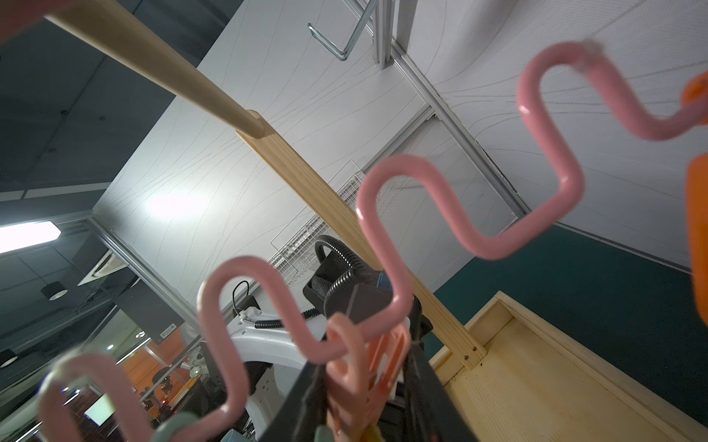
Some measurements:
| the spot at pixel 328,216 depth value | 0.406 metres. |
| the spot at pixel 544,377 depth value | 0.361 metres. |
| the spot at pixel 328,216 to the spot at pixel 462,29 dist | 0.350 metres. |
